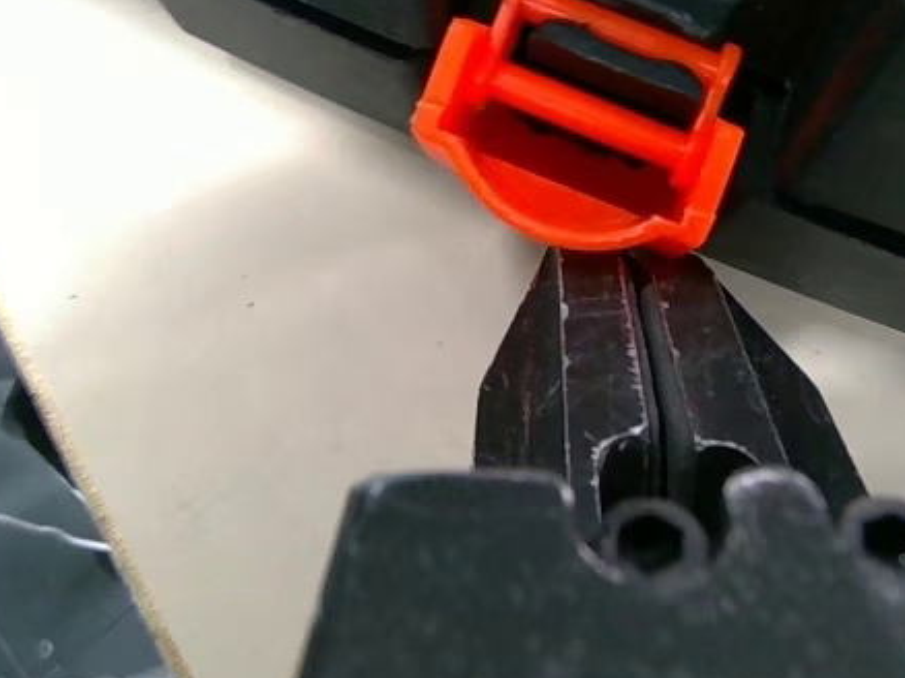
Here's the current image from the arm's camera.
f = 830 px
The span of the small orange latch from edge to edge is 2.7 cm.
